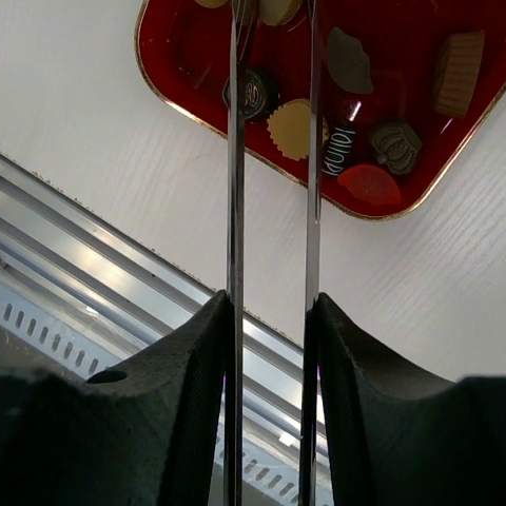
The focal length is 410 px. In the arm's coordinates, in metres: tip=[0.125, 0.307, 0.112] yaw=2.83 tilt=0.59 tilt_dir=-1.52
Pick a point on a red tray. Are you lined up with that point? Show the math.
Red tray: at (180, 36)
Where the gripper would land: (314, 232)
Gap right in the image ≈ -0.075 m
Gap up in the image ≈ 0.104 m
Image right, in the arm's axes = (cos(yaw), sin(yaw)) = (cos(2.83), sin(2.83)) = (-0.952, 0.307)
Image up, in the arm's axes = (-sin(yaw), cos(yaw)) = (-0.307, -0.952)
Move = gap right × image right + gap up × image up = -0.075 × (-0.952, 0.307) + 0.104 × (-0.307, -0.952) = (0.039, -0.122) m
New position = tip + move = (0.125, 0.307) + (0.039, -0.122) = (0.164, 0.185) m
Distance to move = √(0.039² + (-0.122)²) = 0.128 m
Lined up (within 0.02 m)? 0.128 ≥ 0.02, so no
